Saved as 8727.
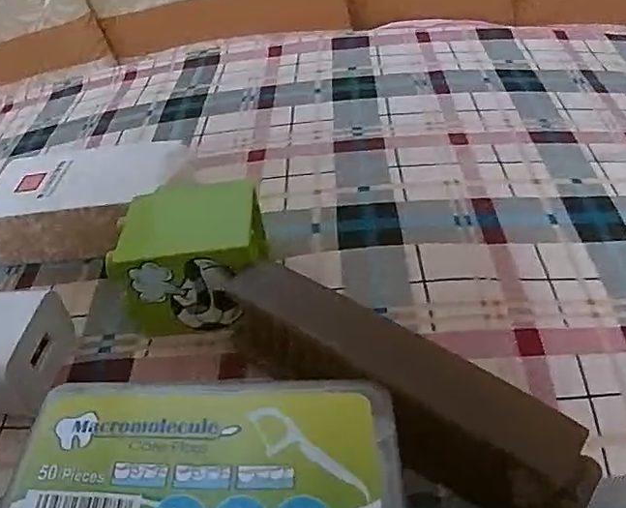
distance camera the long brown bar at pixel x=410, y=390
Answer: around 123 millimeters
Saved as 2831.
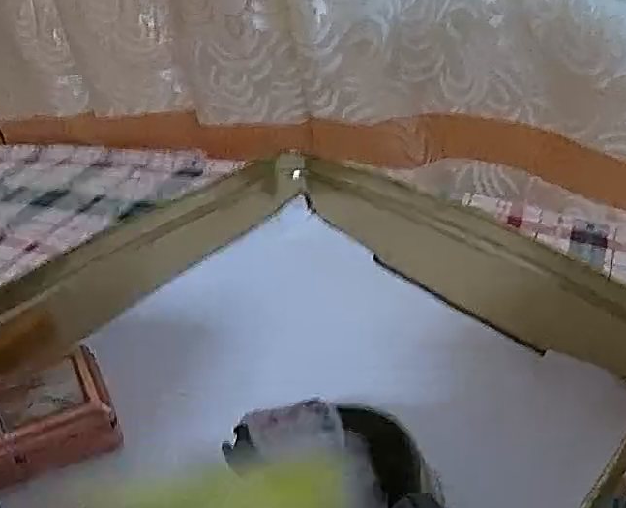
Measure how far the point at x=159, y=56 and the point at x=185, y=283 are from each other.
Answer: around 204 millimeters
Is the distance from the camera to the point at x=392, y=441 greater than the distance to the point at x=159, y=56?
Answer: no
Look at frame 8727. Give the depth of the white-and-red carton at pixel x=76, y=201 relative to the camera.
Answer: around 191 millimeters
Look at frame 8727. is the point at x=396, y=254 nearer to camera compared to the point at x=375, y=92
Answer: yes
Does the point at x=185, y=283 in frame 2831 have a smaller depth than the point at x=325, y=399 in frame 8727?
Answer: no
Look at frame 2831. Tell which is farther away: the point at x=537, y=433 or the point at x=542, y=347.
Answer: the point at x=542, y=347
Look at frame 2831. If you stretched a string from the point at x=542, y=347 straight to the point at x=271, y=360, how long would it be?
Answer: around 107 millimeters
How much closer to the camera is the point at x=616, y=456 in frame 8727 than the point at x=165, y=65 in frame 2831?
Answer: 264 millimeters
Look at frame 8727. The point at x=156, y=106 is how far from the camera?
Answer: around 291 millimeters
